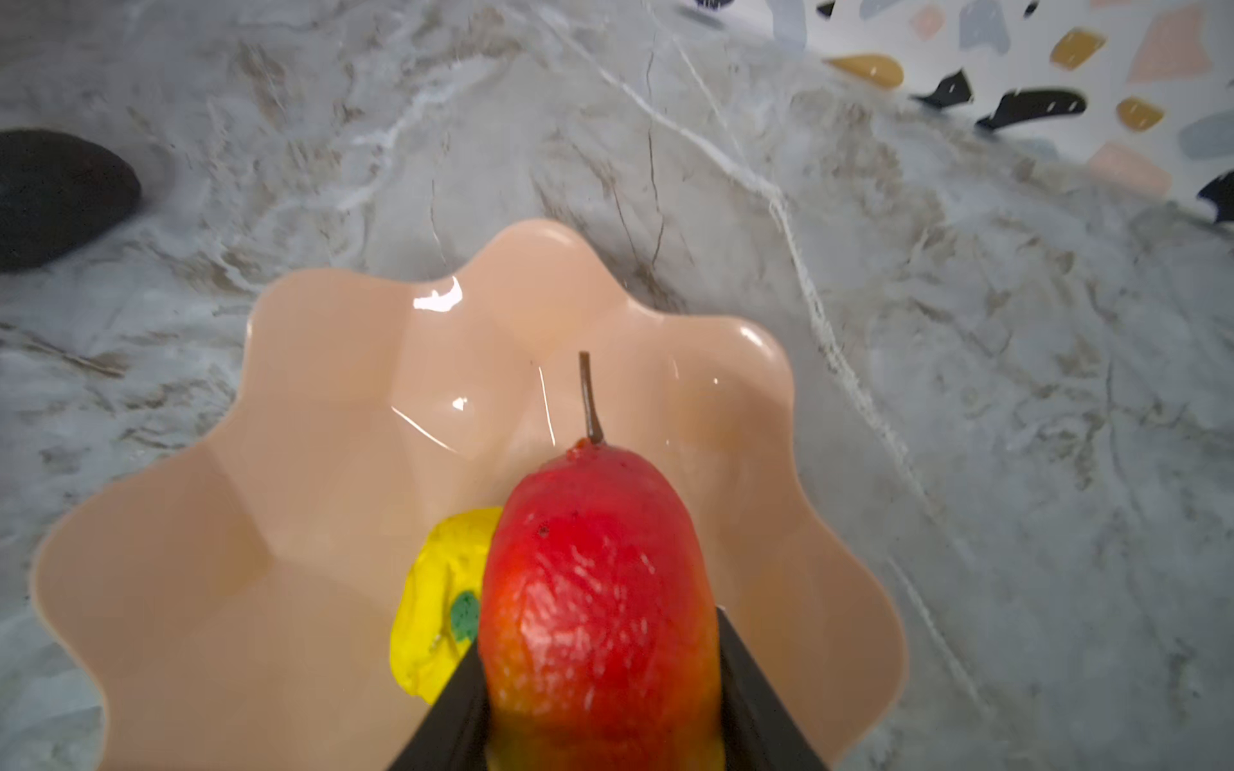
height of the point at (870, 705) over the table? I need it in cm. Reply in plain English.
Relative to the table, the height of the point at (870, 705) is 6.4 cm.

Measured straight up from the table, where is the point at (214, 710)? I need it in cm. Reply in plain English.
Measured up from the table, the point at (214, 710) is at 3.5 cm.

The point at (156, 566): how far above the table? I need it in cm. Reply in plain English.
The point at (156, 566) is 5.0 cm above the table.

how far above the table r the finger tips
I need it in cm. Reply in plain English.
The tool tip's height over the table is 10.4 cm.

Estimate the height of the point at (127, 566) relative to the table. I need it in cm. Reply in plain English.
Relative to the table, the height of the point at (127, 566) is 5.5 cm.

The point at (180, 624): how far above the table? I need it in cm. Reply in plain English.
Relative to the table, the height of the point at (180, 624) is 4.3 cm.

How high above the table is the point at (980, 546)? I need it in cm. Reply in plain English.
Measured up from the table, the point at (980, 546) is at 0.0 cm.

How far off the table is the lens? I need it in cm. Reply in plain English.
The camera is 21.0 cm above the table.

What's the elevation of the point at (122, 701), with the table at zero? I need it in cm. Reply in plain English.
Relative to the table, the height of the point at (122, 701) is 4.9 cm.

